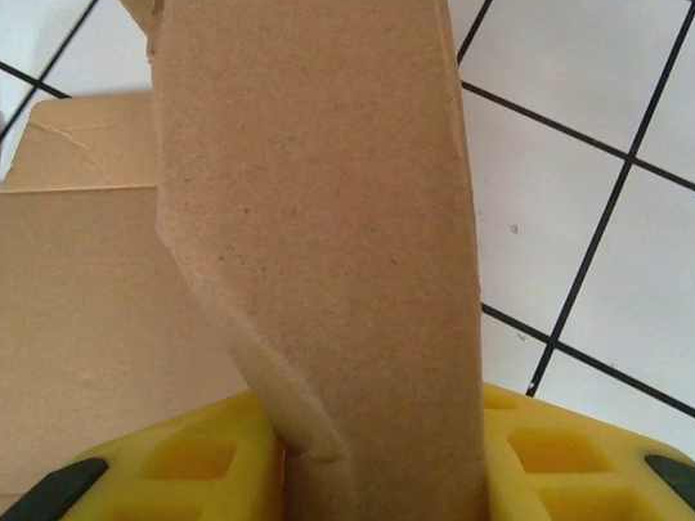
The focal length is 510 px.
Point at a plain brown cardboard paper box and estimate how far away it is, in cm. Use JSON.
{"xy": [315, 223], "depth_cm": 6.3}
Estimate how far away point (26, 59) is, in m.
0.280
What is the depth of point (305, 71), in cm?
6.7
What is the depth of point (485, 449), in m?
0.064
